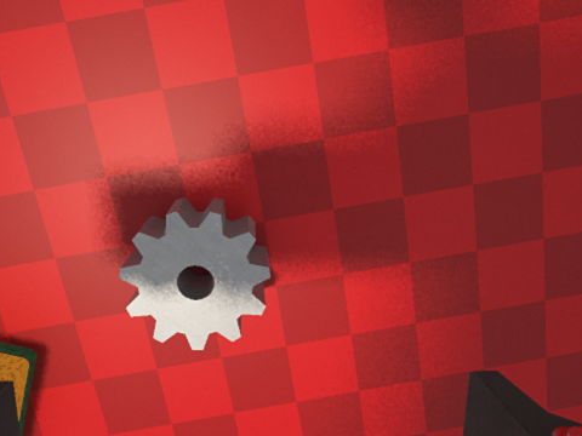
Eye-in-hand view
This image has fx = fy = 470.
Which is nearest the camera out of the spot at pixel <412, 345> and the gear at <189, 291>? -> gear at <189, 291>
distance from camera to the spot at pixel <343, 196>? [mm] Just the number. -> 187
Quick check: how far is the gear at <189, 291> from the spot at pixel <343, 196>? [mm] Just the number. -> 69
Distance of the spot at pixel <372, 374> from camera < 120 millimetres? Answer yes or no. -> no
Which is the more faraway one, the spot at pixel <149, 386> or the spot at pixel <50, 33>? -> spot at pixel <149, 386>
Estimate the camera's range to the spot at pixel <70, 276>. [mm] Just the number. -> 185
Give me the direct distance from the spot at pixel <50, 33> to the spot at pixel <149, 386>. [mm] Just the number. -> 144
